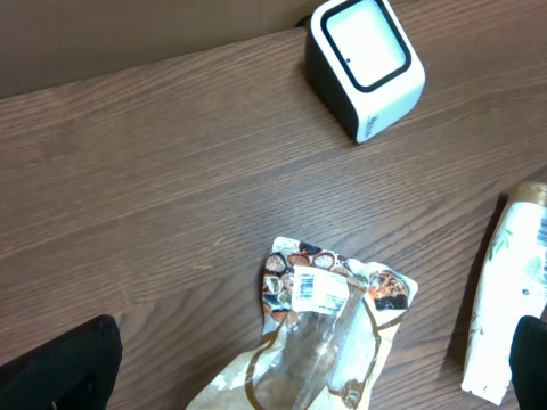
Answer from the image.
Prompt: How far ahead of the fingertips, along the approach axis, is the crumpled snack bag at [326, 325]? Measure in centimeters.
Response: 16.9 cm

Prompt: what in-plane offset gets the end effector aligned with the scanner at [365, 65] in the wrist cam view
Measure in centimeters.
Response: 5.2 cm right and 3.8 cm up

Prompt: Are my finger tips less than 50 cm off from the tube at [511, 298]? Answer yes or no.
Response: Yes

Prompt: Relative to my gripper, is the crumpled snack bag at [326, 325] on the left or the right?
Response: Right

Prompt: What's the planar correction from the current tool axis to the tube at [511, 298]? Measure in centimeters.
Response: 17.9 cm right and 14.6 cm down

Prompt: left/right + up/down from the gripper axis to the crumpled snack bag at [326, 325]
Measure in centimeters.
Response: 1.4 cm right and 15.8 cm down

